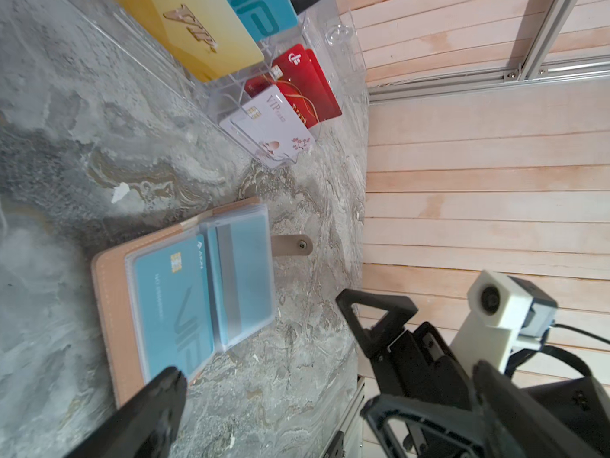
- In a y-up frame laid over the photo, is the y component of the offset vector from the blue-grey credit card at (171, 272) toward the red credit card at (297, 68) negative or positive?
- Positive.
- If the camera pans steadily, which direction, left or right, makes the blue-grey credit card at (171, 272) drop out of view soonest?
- Right.
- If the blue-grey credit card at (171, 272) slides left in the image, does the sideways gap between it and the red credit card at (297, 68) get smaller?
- No.
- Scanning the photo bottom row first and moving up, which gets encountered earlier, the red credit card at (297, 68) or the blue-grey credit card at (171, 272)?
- The blue-grey credit card.
